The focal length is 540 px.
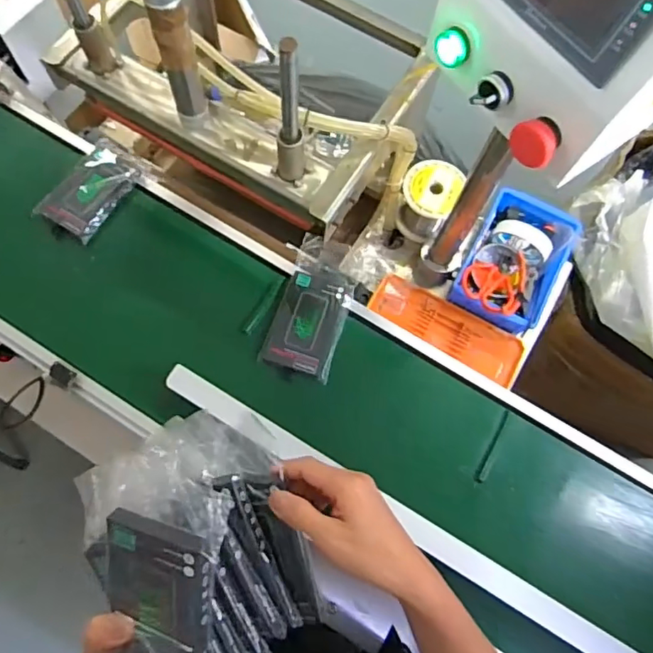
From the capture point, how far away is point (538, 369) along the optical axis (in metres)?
1.19

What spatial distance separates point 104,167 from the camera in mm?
777

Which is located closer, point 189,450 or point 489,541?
point 189,450

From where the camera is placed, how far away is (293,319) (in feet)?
2.39

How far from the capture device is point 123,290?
2.477 ft

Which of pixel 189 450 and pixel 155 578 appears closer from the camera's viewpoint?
pixel 155 578

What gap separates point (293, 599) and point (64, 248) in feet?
1.83

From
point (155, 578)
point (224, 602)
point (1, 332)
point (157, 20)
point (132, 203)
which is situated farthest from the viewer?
point (132, 203)

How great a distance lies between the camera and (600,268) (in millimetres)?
1012

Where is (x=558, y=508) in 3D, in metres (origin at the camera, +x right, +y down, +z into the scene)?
(0.297, 0.233, 0.711)

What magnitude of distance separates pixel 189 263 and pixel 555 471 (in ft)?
1.85

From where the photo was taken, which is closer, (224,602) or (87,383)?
(224,602)

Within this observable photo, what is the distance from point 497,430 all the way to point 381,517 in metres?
0.34

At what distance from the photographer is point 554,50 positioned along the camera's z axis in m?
0.40

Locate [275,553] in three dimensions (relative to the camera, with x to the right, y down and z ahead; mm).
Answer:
(-42, 184, 446)

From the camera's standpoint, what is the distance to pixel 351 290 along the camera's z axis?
0.75 metres

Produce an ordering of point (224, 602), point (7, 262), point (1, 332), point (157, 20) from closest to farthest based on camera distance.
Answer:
1. point (224, 602)
2. point (157, 20)
3. point (1, 332)
4. point (7, 262)

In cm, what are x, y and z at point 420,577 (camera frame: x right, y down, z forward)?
(6.9, 18.5, 40.8)

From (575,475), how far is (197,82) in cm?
65.0

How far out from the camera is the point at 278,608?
44.0 centimetres

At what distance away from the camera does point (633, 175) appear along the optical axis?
3.630 ft

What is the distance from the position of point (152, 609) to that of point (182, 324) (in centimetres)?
42.5

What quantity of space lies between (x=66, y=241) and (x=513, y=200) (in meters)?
0.68
